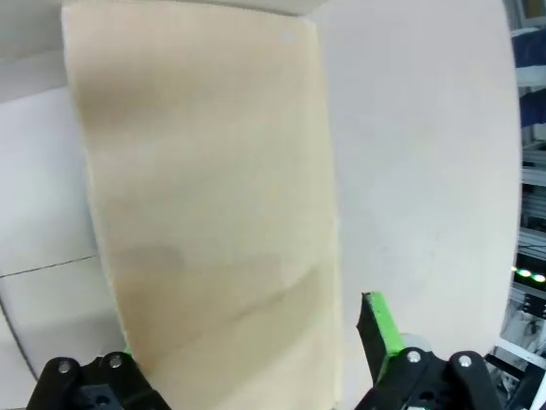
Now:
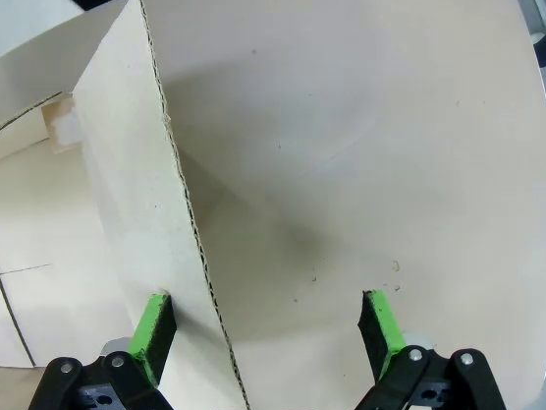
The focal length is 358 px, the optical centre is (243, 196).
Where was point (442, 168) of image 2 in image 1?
[483, 149]
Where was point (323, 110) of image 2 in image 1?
[415, 88]
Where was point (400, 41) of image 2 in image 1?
[462, 43]
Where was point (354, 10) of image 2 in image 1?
[435, 8]
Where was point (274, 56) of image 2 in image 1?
[380, 28]
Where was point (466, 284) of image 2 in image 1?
[490, 244]
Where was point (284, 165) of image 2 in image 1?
[385, 134]
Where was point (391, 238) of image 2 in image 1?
[452, 206]
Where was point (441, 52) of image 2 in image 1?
[484, 58]
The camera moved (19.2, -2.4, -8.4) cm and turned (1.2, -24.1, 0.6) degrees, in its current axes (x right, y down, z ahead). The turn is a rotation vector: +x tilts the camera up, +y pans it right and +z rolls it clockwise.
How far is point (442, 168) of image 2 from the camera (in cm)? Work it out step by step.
Match in image 1: (483, 149)
Lens distortion: too large to triangulate
Depth ≈ 27.2 cm
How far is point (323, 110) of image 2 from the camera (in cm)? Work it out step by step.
Match in image 1: (415, 88)
Lens distortion: too large to triangulate
Depth ≈ 28.5 cm
